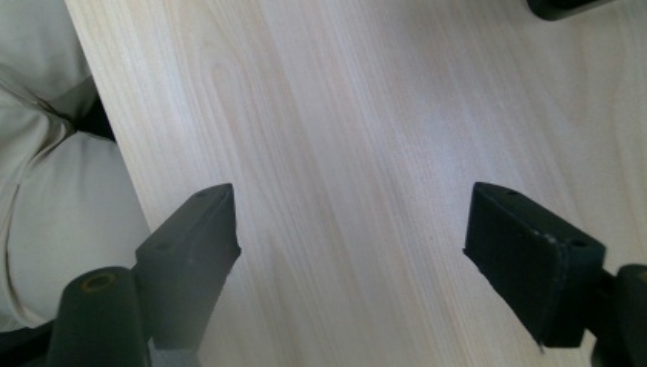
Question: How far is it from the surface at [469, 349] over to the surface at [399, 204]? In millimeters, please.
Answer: 90 millimeters

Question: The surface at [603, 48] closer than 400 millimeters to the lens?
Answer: yes

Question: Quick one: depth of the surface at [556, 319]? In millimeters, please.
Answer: 69 millimeters

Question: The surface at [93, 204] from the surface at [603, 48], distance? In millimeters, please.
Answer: 381 millimeters

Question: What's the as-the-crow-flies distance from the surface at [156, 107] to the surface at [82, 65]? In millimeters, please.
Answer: 220 millimeters

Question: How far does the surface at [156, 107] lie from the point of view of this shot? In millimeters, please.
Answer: 191 millimeters

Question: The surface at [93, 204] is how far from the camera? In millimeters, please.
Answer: 300 millimeters

